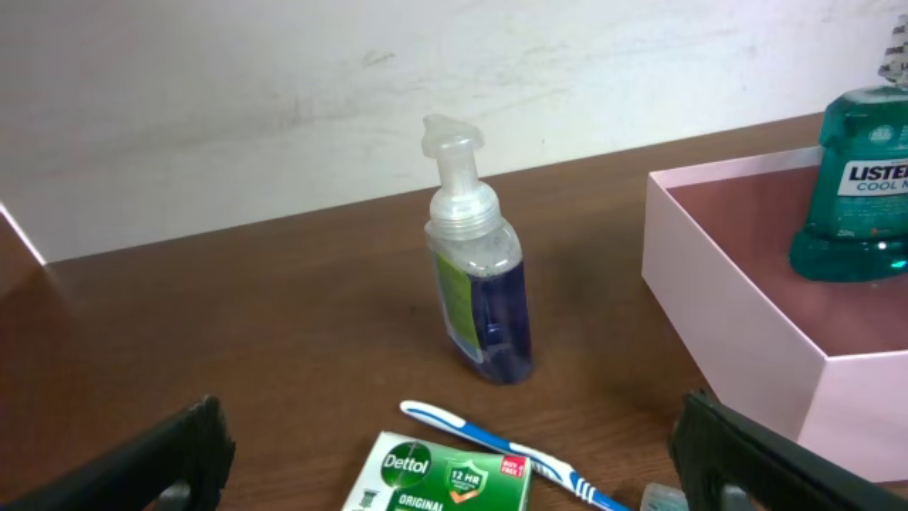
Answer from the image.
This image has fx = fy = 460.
Suppose a tracker confused the two and placed the spray bottle at 474,243 at the teal bottle at 849,247's location. In the image, is its error toward the left or right? right
After turning this image 90 degrees to the left, is the teal bottle at 849,247 in the bottom or top half? top
